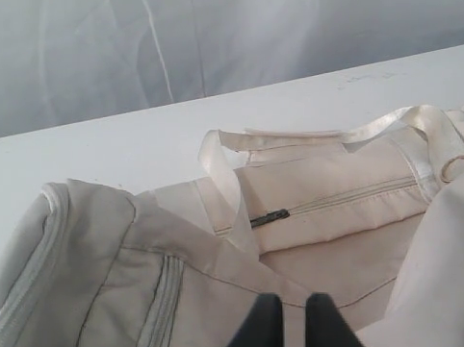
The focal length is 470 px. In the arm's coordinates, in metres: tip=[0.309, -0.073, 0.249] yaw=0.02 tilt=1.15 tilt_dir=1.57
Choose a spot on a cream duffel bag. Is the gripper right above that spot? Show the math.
Cream duffel bag: at (346, 198)
Where the gripper would land: below the picture
Error right in the picture ≈ 0.063 m
Error up in the picture ≈ 0.264 m
Picture right, in the arm's axes = (cos(yaw), sin(yaw)) = (cos(0.02), sin(0.02)) = (1.000, 0.020)
Picture up, in the arm's axes = (-sin(yaw), cos(yaw)) = (-0.020, 1.000)
Move = error right × picture right + error up × picture up = 0.063 × (1.000, 0.020) + 0.264 × (-0.020, 1.000) = (0.058, 0.265) m
New position = tip + move = (0.309, -0.073) + (0.058, 0.265) = (0.367, 0.192) m
Length of the move = √(0.058² + 0.265²) = 0.271 m
Lined up (within 0.02 m)? 0.271 ≥ 0.02, so no
